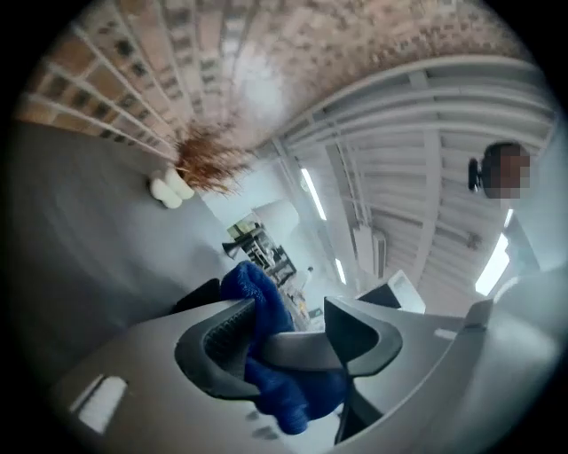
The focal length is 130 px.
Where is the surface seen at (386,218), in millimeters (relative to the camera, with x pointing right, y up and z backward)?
(1860, 178, -2174)

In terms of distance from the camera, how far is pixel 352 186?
88.59 inches

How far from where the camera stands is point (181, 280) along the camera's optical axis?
18.8 cm

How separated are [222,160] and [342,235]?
3.475m

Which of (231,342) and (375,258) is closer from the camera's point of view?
(231,342)

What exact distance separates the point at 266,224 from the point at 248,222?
3.395m

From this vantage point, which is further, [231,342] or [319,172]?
[319,172]

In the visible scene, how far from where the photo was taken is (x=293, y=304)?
1.439m

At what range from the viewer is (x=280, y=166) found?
3529 mm

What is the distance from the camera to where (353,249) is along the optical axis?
3.214m

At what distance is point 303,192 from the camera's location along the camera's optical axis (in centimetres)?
356.0

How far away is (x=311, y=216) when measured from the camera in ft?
12.728

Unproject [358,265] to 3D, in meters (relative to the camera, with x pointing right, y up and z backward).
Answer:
(2.036, -1.068, -3.465)

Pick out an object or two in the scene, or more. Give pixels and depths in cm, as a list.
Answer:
- cloth (266,306): 9.1 cm

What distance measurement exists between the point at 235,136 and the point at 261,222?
3.818 ft

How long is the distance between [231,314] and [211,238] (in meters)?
0.482

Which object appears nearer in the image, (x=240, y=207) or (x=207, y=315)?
(x=207, y=315)

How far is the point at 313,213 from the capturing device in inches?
152.03
